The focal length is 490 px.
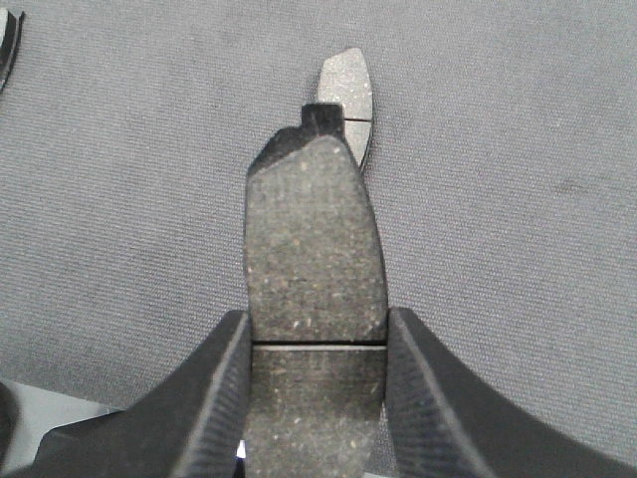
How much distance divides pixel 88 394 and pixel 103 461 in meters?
0.24

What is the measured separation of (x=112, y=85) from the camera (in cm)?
32.7

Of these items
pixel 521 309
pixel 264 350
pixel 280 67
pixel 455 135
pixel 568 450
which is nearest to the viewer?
pixel 568 450

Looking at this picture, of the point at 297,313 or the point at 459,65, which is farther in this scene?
the point at 459,65

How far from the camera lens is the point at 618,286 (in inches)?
10.35

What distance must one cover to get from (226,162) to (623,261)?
0.23 m

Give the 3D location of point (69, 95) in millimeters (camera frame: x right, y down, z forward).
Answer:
(-165, -85, 328)

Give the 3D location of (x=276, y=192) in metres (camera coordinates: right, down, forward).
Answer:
(-0.010, -0.007, 0.115)

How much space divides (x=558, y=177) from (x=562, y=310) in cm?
7.5

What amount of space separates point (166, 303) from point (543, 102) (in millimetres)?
250

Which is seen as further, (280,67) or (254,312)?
(280,67)

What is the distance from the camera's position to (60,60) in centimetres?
33.7

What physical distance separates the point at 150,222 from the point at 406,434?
0.767ft

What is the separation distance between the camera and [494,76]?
30.4 cm

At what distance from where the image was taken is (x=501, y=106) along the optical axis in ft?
0.98

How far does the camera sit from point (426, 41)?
12.41 inches

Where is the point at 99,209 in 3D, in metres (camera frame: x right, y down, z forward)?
(-0.134, -0.009, 0.301)

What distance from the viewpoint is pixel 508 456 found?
64mm

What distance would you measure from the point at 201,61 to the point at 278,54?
2.00 inches

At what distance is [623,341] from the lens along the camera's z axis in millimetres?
255

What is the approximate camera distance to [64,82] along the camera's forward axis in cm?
33.1

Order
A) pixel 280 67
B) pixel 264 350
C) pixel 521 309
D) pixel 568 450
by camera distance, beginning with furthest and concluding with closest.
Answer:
1. pixel 280 67
2. pixel 521 309
3. pixel 264 350
4. pixel 568 450

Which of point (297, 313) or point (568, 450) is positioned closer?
point (568, 450)
